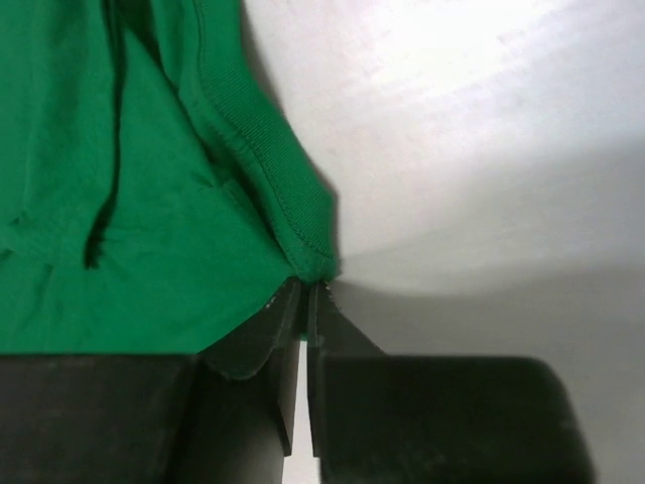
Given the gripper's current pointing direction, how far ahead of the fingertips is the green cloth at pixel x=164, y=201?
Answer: Approximately 45 mm
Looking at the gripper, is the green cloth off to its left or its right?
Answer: Left
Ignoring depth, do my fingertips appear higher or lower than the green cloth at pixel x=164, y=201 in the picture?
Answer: Lower
